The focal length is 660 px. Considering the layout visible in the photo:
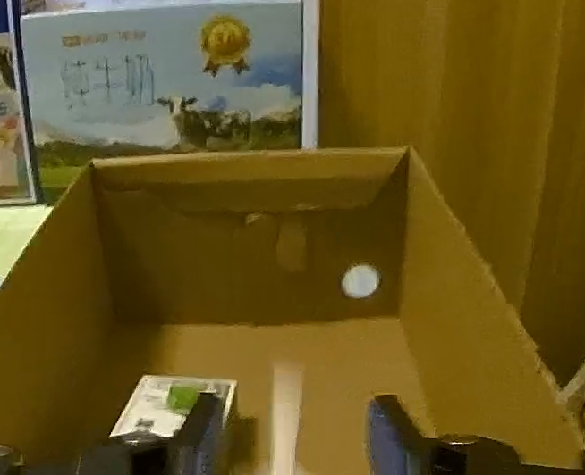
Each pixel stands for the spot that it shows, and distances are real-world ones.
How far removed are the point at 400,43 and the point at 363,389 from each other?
47.4 cm

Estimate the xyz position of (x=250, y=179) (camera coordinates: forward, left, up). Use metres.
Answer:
(0.424, 0.027, 0.037)

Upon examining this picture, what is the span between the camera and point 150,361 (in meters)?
0.435

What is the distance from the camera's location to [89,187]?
1.358 feet

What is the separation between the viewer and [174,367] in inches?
16.97

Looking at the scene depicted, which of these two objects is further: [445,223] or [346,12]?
[346,12]

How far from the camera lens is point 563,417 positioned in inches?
7.57

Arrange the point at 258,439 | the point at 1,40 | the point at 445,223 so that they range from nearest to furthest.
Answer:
1. the point at 445,223
2. the point at 258,439
3. the point at 1,40

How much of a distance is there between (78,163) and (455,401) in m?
0.469

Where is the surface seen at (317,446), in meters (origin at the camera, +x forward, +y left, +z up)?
(0.368, -0.014, -0.119)

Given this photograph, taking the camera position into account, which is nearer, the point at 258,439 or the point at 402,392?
the point at 258,439

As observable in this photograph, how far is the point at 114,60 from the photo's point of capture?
60.4cm

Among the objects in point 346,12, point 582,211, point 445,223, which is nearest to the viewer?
point 445,223

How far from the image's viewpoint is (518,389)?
23.3 centimetres

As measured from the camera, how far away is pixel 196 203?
0.431 m

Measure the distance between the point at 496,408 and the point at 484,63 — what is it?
1.962 feet

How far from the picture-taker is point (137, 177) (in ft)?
1.382

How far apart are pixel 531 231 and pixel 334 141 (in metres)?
0.308

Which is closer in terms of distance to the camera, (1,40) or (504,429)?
(504,429)

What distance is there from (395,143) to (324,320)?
1.263ft

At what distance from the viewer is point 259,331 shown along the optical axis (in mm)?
470

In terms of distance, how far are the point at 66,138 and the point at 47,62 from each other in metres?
0.080

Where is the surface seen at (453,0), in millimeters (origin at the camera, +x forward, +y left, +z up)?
(728, -187, 276)
